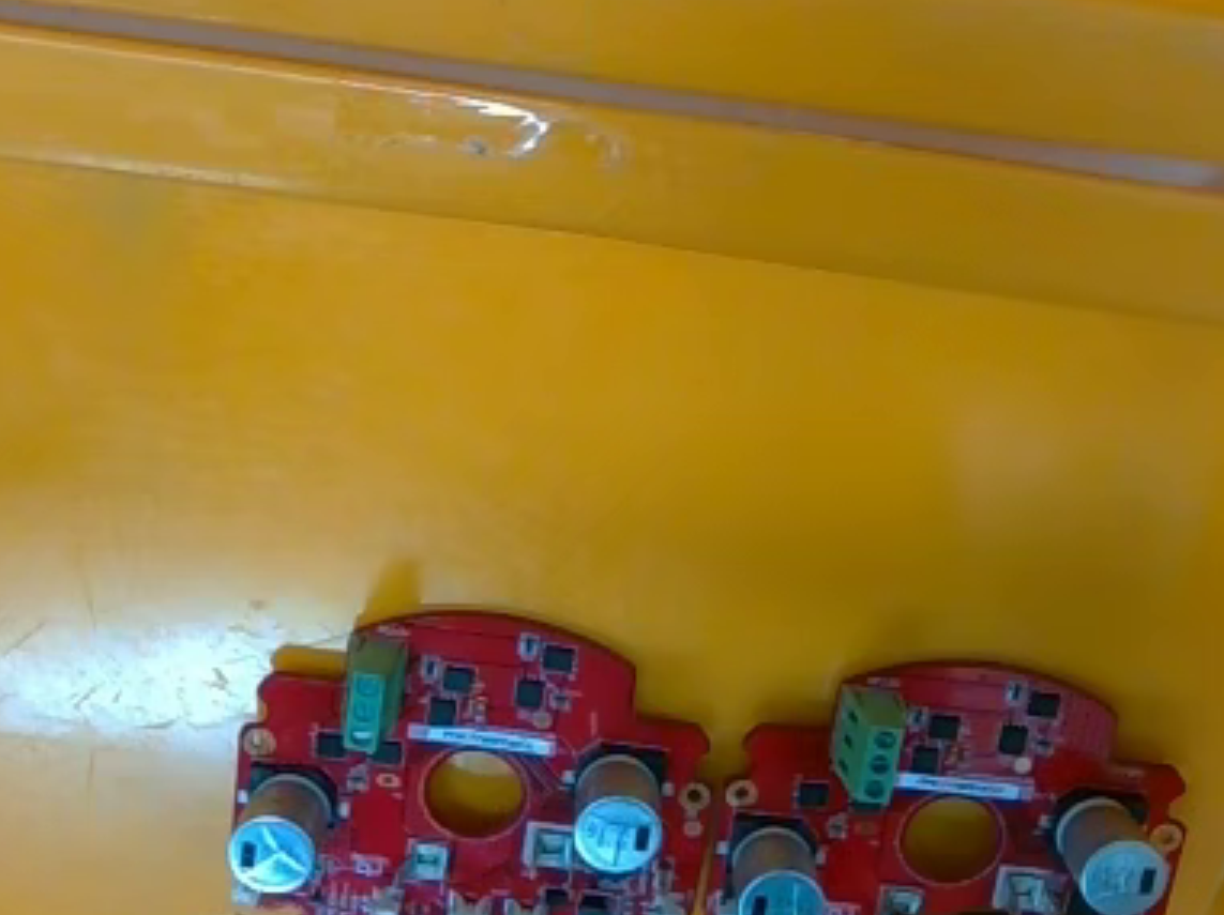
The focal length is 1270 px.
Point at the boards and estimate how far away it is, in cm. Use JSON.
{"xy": [473, 817], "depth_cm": 24.8}
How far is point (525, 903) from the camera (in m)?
0.25
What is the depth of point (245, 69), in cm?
13.4
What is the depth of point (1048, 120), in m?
0.14
